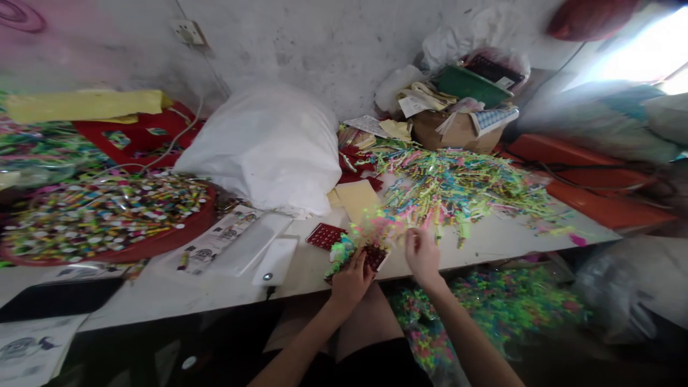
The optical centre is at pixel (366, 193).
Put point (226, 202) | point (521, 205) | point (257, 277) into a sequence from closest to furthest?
point (257, 277) → point (226, 202) → point (521, 205)

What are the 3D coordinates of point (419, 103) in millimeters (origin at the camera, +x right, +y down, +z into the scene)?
(243, -549, 777)

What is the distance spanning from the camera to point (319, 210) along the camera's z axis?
0.472 meters

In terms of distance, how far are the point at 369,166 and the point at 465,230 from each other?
0.555 meters

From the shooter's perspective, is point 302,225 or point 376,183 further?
point 376,183

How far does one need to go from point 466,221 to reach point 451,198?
0.130 metres

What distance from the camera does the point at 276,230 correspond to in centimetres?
53.5

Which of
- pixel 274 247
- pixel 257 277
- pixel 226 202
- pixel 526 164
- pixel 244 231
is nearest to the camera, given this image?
pixel 257 277

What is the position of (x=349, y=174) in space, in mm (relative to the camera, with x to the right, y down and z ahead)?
(-80, -123, 801)

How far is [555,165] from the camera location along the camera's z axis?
1.007m

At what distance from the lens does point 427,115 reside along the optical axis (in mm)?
834

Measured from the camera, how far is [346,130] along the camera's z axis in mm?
1101

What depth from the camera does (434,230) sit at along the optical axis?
589 mm

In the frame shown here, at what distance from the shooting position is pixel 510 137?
4.268ft

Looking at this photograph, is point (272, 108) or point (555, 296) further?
point (555, 296)

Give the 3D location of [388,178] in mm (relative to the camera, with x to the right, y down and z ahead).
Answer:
(108, -103, 841)

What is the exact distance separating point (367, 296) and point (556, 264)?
1.067 meters

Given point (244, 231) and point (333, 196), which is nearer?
point (244, 231)

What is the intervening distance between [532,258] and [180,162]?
5.114ft

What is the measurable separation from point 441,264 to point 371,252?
0.668 ft

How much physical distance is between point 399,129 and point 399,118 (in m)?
0.134

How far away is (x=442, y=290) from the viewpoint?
303 millimetres

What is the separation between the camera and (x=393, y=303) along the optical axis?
2.281ft
